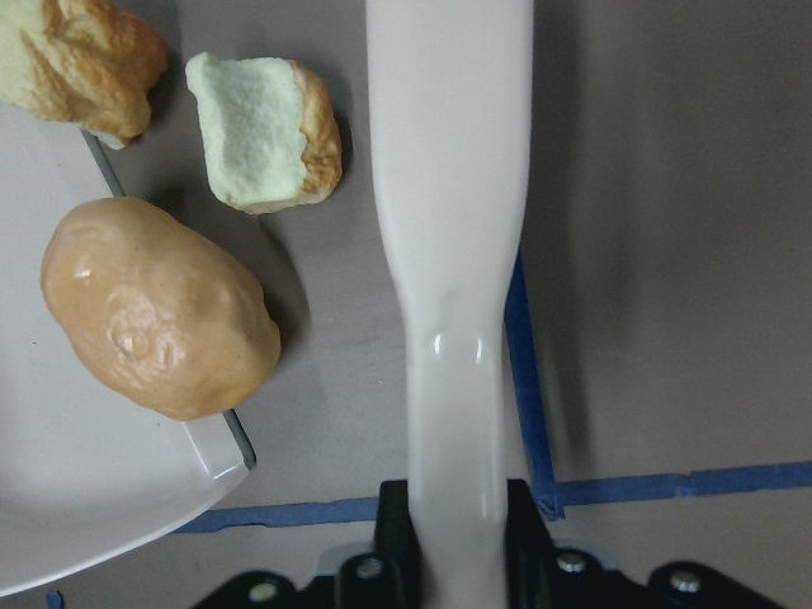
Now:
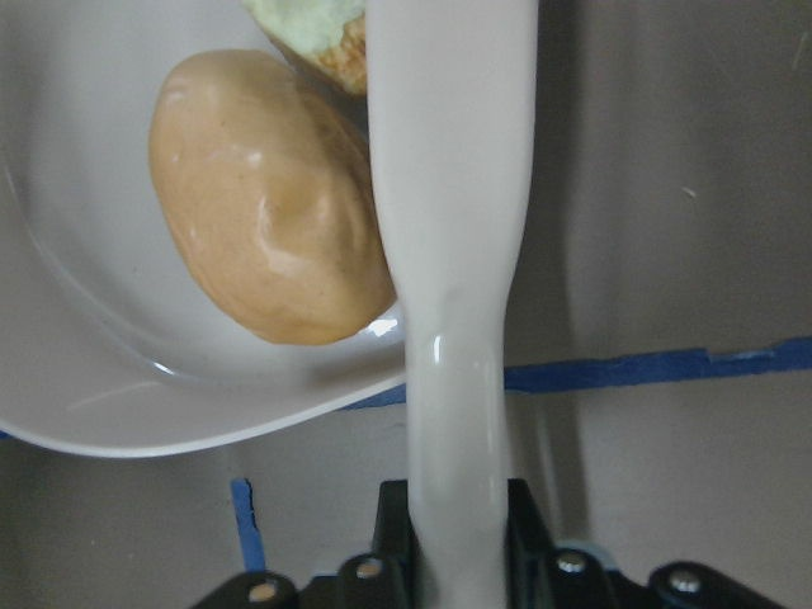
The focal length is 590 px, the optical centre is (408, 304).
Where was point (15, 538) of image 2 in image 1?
out of view
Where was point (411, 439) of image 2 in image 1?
moved
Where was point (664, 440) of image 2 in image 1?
hidden
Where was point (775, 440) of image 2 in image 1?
hidden
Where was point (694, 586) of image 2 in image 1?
on the gripper
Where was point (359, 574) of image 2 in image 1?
on the gripper
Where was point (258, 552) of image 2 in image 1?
out of view
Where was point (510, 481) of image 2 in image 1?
on the gripper
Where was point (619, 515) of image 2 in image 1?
out of view
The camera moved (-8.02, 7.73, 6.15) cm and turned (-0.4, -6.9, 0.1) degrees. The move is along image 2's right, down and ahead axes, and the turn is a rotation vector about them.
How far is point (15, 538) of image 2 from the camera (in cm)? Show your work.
In image 1: out of view, so can't triangulate
Estimated depth ≈ 28.9 cm
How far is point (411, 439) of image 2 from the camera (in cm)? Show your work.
In image 1: it moved, so can't triangulate
Estimated depth ≈ 13.9 cm
